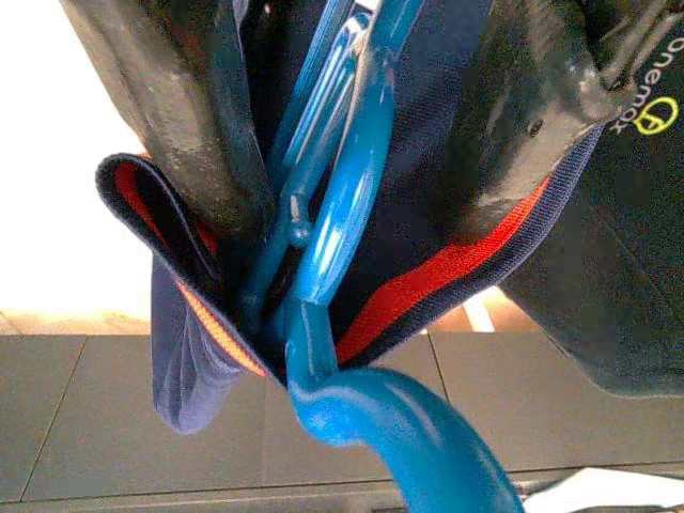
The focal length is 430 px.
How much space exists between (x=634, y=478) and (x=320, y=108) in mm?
1031

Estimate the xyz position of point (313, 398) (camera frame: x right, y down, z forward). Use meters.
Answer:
(-0.004, 0.021, 0.064)

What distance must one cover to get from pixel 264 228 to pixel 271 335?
22 mm

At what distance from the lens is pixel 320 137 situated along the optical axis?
9.1 cm

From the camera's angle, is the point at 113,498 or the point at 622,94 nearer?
the point at 622,94

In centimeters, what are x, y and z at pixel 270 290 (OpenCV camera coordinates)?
(-1.4, 0.6, 8.7)

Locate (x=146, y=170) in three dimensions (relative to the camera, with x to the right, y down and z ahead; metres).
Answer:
(-0.035, -0.016, 0.076)

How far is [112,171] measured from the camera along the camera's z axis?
0.072 meters

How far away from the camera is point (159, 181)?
0.245 ft

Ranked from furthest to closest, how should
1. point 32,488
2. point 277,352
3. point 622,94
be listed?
point 32,488 > point 277,352 > point 622,94

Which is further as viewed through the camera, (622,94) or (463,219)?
(463,219)

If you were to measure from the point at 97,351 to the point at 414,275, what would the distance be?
98.6 cm

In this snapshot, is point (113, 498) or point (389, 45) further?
point (113, 498)

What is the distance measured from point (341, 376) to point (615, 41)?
59mm

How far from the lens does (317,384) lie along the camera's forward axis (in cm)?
6.6

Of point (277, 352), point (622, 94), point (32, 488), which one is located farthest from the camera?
point (32, 488)

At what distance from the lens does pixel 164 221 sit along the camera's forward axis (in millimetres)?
80

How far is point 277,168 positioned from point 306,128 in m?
0.011

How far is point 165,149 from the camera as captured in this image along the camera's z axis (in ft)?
0.200

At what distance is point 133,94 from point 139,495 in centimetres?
82.1

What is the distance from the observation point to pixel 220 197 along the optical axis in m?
0.072

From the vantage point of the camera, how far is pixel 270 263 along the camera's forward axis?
0.086m

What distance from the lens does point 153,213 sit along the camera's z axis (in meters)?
0.078
